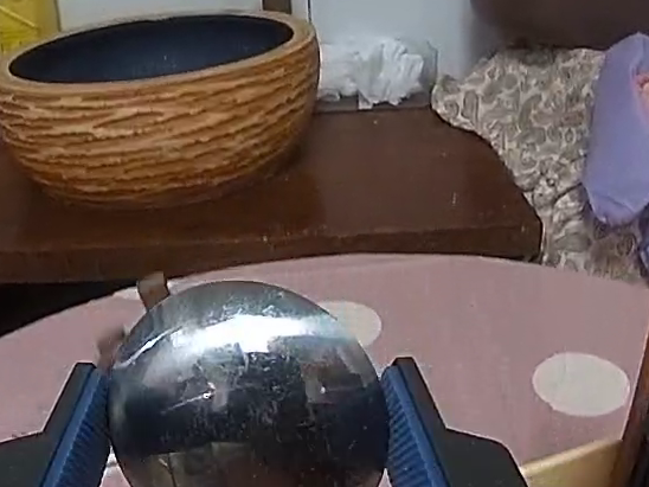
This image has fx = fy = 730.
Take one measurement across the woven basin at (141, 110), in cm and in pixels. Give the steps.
Real size ≈ 33.4 cm
Opposite edges: (1, 126), (315, 94)
Size in pixels = √((315 − 1)² + (126 − 94)²) = 316 px
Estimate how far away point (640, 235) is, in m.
0.640
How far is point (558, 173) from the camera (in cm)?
72.1
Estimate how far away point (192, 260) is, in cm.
68.8
